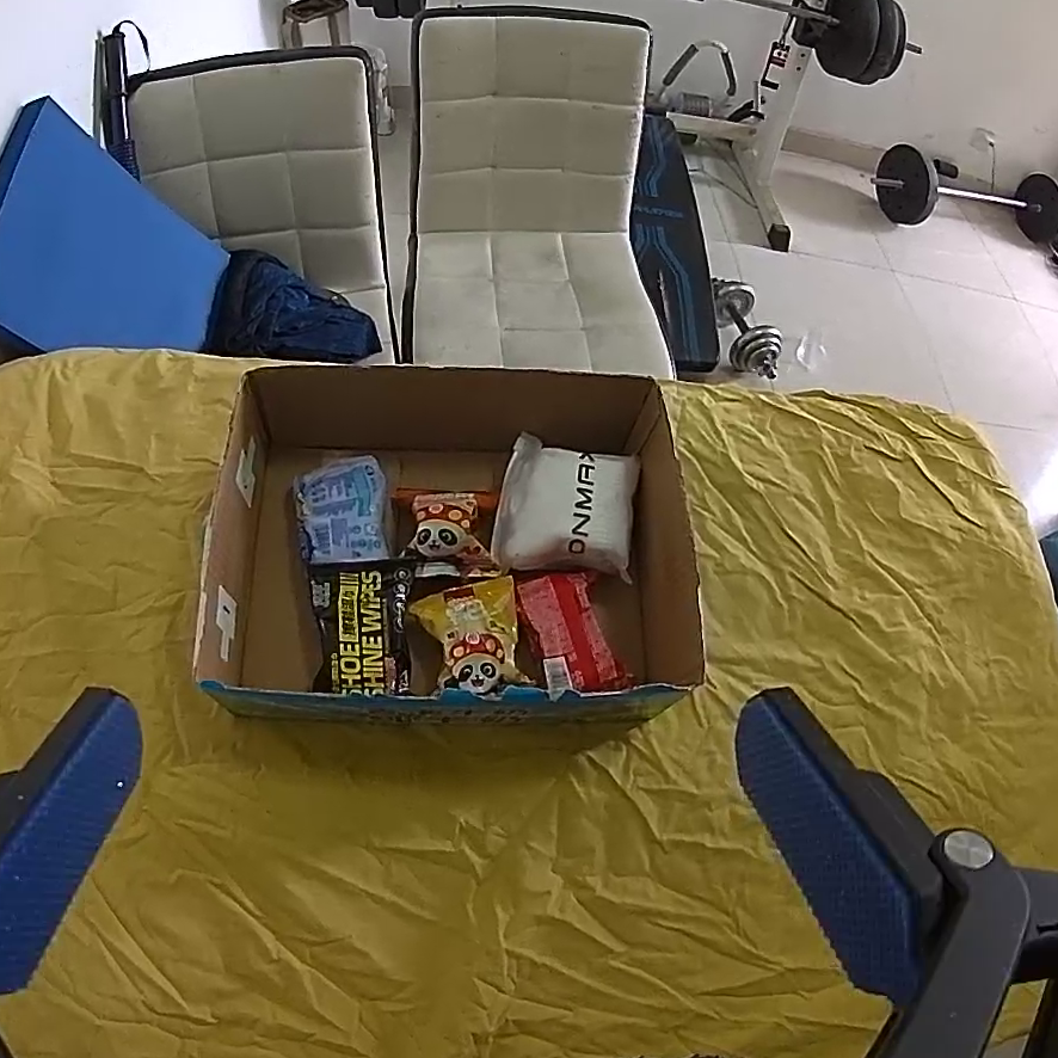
1. How wide must the gripper open to fit around the blue-white pack at (342,510)?
7.6 cm
2. need distance the red pack at (565,625) to the barbell rack at (806,12)
190.2 cm
3. Which sits closer to the camera, the white pouch or the blue mat, in this frame?
The white pouch
4. depth of the yellow cloth
48.6 cm
5. Any idea how wide the white pouch is?
11.0 cm
